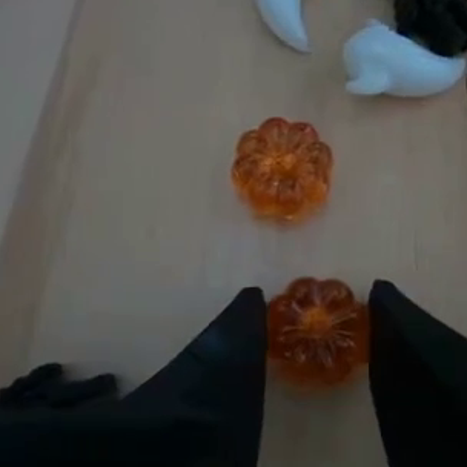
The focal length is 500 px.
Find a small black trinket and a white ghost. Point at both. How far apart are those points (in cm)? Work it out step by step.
Small black trinket: at (52, 387), depth ≈ 9.8 cm
White ghost: at (395, 62), depth ≈ 11.6 cm
Gap across the image ≈ 10.1 cm
Depth gap = 11.6 − 9.8 = 1.8 cm
Straight-line distance = √(gap across the image² + depth gap²) = √(10.1² + 1.8²) = 10.3 cm
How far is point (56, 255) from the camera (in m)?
0.11
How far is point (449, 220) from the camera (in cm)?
11.5
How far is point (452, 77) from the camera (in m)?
0.12
